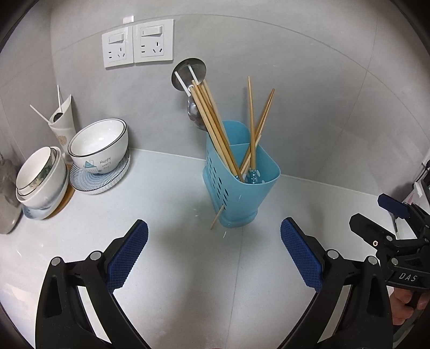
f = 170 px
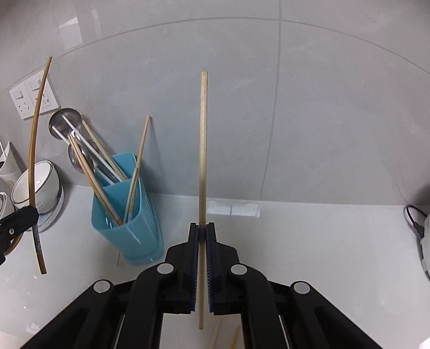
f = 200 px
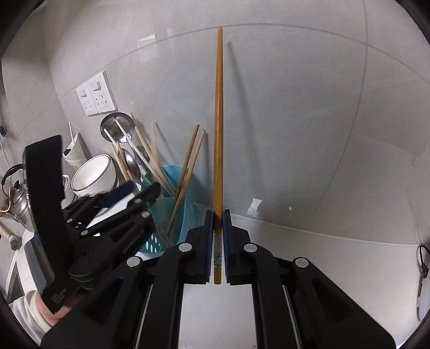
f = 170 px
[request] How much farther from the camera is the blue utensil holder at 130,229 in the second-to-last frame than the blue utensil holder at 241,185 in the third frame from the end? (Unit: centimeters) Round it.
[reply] 3 cm
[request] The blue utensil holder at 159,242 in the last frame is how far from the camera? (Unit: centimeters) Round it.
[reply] About 25 cm
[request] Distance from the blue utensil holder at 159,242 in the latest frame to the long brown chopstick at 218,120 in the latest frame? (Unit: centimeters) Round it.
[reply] About 22 cm
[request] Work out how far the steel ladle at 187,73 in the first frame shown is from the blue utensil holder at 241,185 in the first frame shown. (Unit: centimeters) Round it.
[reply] About 19 cm
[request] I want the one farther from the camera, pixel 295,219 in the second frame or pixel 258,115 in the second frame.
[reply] Pixel 295,219 in the second frame
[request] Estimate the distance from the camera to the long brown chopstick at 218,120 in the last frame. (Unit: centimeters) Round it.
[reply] About 12 cm
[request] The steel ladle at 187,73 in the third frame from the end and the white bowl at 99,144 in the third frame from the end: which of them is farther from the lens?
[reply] The white bowl
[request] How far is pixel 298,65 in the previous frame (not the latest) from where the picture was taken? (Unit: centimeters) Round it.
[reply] About 22 cm
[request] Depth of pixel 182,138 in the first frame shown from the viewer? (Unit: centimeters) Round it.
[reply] About 38 cm
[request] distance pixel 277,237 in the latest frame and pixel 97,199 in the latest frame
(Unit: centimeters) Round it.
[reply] About 32 cm
